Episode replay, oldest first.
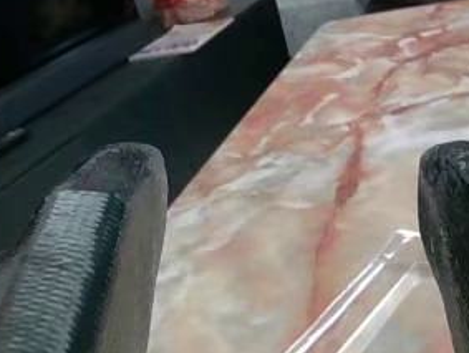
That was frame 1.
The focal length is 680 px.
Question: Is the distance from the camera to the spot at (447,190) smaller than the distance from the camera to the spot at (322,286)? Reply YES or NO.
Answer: YES.

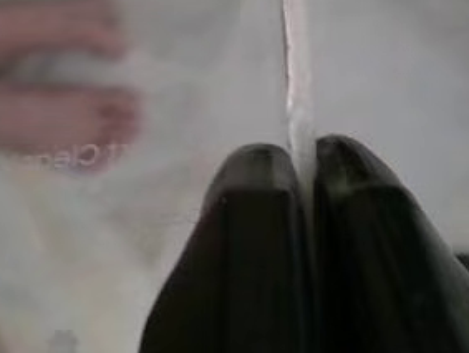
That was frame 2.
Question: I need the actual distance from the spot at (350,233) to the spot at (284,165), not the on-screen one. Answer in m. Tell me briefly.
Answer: The distance is about 0.016 metres.

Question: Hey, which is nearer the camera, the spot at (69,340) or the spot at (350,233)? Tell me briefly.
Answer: It looks like the spot at (350,233) is nearer.

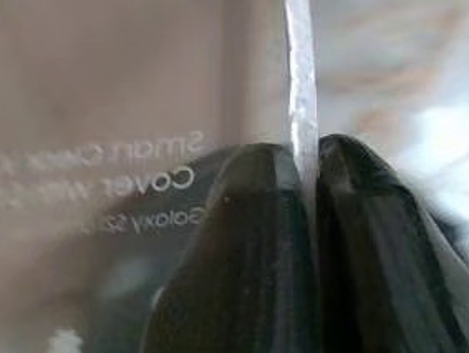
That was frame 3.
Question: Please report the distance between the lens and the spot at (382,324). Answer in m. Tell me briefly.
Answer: Around 0.063 metres.

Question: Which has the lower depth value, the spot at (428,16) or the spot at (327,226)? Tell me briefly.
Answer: The spot at (327,226), I think.

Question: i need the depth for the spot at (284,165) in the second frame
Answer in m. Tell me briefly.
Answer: 0.085 metres.

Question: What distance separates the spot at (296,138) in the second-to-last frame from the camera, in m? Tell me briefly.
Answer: 0.097 metres from the camera.

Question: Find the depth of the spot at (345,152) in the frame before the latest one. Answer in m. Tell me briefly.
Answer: About 0.087 metres.

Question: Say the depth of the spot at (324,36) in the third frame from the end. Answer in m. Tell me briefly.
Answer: Estimated at 0.914 metres.

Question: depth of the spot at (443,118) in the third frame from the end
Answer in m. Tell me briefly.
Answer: 0.567 metres.

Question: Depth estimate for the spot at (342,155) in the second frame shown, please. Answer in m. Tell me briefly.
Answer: The camera is 0.086 metres from the spot at (342,155) in the second frame shown.

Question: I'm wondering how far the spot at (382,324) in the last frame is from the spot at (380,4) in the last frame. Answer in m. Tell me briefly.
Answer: It comes to 0.887 metres.

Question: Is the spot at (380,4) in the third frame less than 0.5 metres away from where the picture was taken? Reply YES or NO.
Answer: NO.

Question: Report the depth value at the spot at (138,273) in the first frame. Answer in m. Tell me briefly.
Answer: Maybe 0.079 metres.

